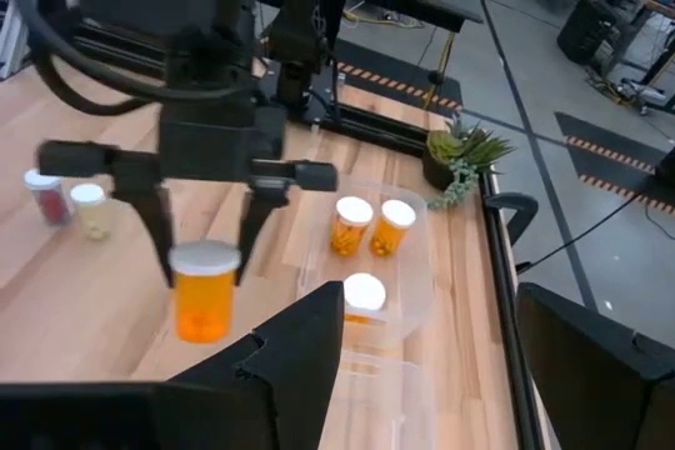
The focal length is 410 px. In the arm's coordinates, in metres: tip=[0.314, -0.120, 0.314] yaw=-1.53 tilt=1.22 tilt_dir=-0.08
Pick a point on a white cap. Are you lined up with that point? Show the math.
White cap: pixel (205, 260)
Where the gripper would land, going straight down: below the image
Offset right in the image: about -0.097 m
Offset up in the image: about 0.128 m
Image right, in the arm's axes = (cos(yaw), sin(yaw)) = (cos(-1.53), sin(-1.53)) = (0.041, -0.999)
Image up, in the arm's axes = (-sin(yaw), cos(yaw)) = (0.999, 0.041)
Move = offset right * image right + offset up * image up = -0.097 * (0.041, -0.999) + 0.128 * (0.999, 0.041) = (0.124, 0.102) m
New position = tip + move = (0.314, -0.120) + (0.124, 0.102) = (0.438, -0.018) m
Distance to move = sqrt(0.124^2 + 0.102^2) = 0.161 m
Lined up (within 0.02 m)? 0.161 >= 0.02, so no
